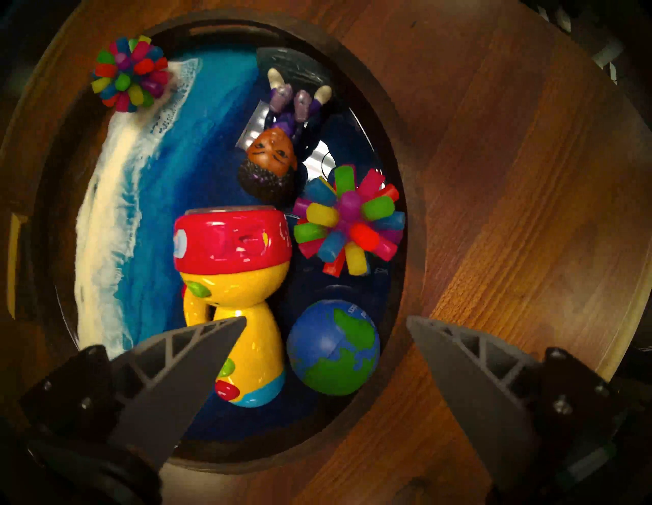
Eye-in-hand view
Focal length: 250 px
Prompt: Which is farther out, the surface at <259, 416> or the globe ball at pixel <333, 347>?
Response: the surface at <259, 416>

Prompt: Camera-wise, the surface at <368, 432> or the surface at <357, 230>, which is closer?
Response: the surface at <357, 230>

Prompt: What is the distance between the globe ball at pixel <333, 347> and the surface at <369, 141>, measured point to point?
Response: 15.8 centimeters

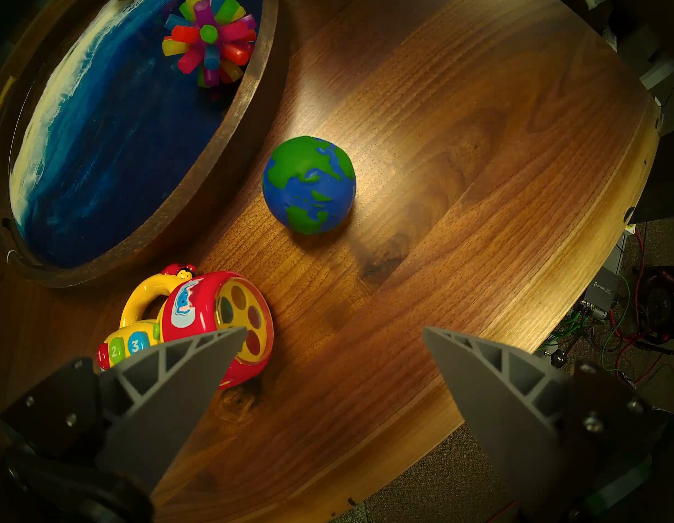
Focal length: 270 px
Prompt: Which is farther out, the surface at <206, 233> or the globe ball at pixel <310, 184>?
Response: the surface at <206, 233>

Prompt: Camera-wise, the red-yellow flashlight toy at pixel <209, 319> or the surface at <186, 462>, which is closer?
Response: the red-yellow flashlight toy at pixel <209, 319>

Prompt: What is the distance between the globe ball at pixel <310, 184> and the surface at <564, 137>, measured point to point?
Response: 23.1 centimeters

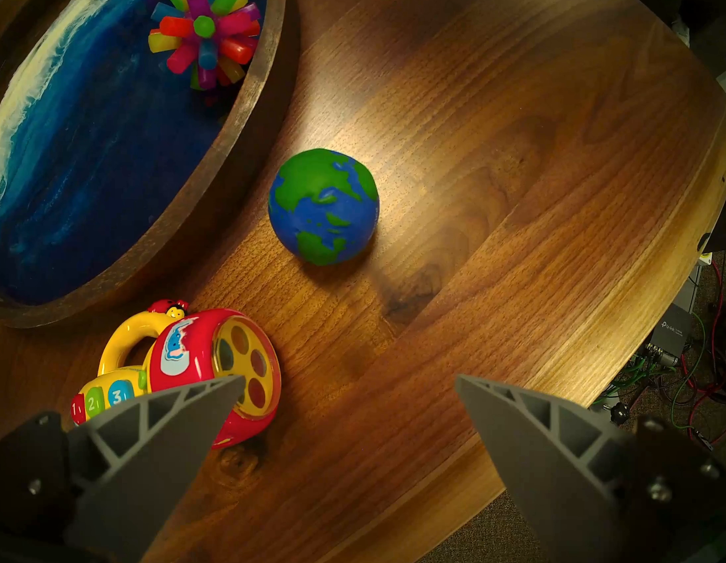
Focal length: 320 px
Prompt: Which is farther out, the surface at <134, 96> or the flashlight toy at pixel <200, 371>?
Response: the surface at <134, 96>

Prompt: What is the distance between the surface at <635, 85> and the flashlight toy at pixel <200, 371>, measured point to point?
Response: 36.8 centimeters

